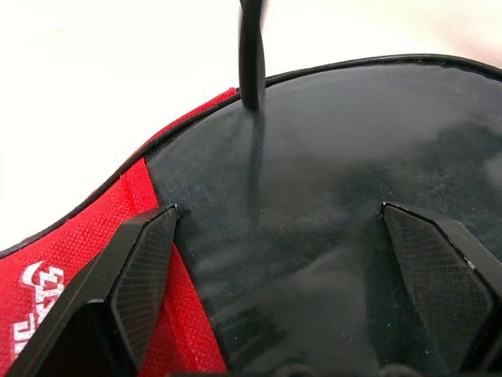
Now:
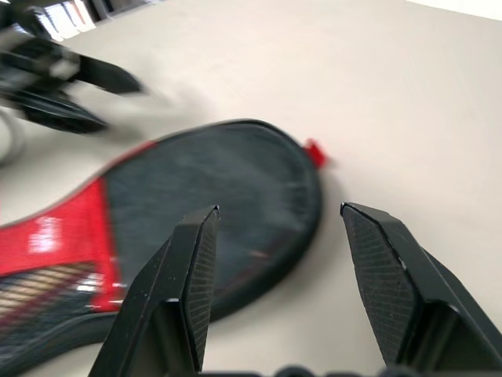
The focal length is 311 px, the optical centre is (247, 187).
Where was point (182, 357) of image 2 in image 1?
on the gripper
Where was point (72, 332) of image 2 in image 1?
out of view
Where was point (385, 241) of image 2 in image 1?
on the gripper
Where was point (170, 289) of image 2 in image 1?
on the gripper
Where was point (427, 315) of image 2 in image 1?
on the gripper
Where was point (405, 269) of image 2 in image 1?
on the gripper
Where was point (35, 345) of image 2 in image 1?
out of view
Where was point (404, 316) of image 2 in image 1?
on the gripper
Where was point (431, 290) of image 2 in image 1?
on the gripper
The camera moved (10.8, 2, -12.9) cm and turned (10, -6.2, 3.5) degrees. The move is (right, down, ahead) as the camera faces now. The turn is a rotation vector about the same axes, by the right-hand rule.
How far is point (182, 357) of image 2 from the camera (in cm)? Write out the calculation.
In image 1: it moves with the camera, so can't triangulate
Estimated depth: about 6.7 cm
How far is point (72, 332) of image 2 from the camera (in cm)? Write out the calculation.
In image 1: out of view, so can't triangulate
Estimated depth: about 17.8 cm
